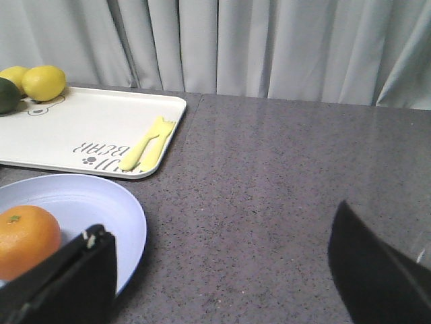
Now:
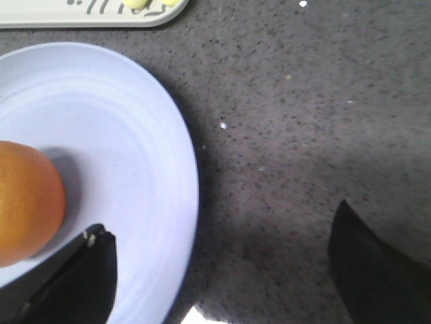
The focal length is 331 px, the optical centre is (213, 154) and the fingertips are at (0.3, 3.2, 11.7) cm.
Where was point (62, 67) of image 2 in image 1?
[75, 187]
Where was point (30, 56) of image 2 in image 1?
[56, 179]
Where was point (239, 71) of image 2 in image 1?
[176, 204]
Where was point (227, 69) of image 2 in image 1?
[170, 203]
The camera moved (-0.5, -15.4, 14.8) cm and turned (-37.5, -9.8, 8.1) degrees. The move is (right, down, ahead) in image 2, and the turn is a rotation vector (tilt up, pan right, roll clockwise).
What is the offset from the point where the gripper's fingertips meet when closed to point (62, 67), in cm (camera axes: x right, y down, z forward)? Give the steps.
Match in image 1: (75, 187)
Lens distortion: small
Without the rotation = (75, 187) rotated by (37.5, 9.8, -8.1) degrees = (114, -27)
Disparity in y = -27 − 67 = -94 px
Pixels from centre = -27 − 154 = -181 px
Depth = (focal length × move down − pixels from centre × move ahead) ÷ disparity = (331 × (-15.4) − (-181) × 14.8) ÷ (-94) = (-5097.4 − (-2678.8)) ÷ (-94) = -2418.6 ÷ (-94) = 25.7 cm
Right of the camera ≈ -11.6 cm
Down from the camera ≈ -6.6 cm
From the fingertips = (right, down, depth) − fingertips = (-11.6, -6.6, 25.7) − (0.3, 3.2, 11.7) = (-11.9, -9.8, 14.0) cm
Would the fingertips close on that exact spot? no
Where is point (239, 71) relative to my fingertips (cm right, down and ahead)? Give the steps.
Match in image 1: (176, 204)
Lens distortion: small
Without the rotation = (176, 204) rotated by (37.5, 9.8, -8.1) degrees = (225, -27)
Disparity in y = -27 − 71 = -98 px
Pixels from centre = -27 − 154 = -181 px
Depth = (focal length × move down − pixels from centre × move ahead) ÷ disparity = (331 × (-15.4) − (-181) × 14.8) ÷ (-98) = (-5097.4 − (-2678.8)) ÷ (-98) = -2418.6 ÷ (-98) = 24.7 cm
Right of the camera = (x − centre x) × depth ÷ focal length = (239 − 213) × 24.7 ÷ 331 = 1.9 cm
Down from the camera = (y − centre y) × depth ÷ focal length = (71 − 154) × 24.7 ÷ 331 = -6.2 cm
From the fingertips = (right, down, depth) − fingertips = (1.9, -6.2, 24.7) − (0.3, 3.2, 11.7) = (1.6, -9.4, 13.0) cm
Would the fingertips close on that exact spot? no
